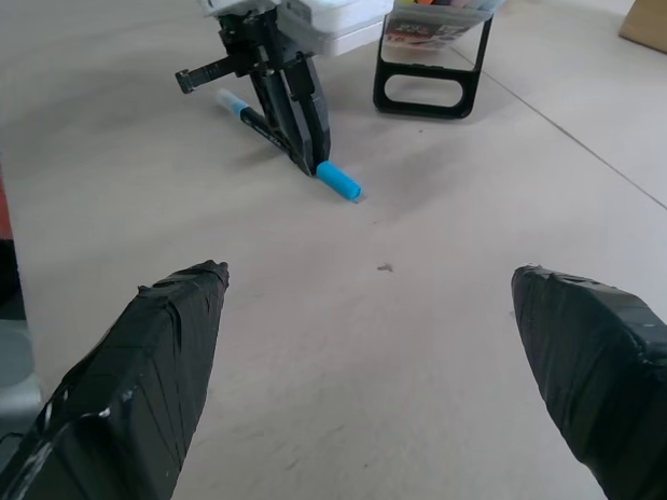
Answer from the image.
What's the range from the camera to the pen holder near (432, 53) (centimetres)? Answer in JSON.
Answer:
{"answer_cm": 39.0}
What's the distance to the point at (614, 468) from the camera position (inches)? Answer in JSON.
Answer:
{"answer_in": 2.6}
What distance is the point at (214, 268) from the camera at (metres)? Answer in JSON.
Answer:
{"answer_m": 0.099}
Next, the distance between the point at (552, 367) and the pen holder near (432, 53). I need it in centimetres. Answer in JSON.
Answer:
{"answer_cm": 37.1}
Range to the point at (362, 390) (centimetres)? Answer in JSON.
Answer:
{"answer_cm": 19.7}
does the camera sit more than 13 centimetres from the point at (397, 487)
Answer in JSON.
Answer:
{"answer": true}
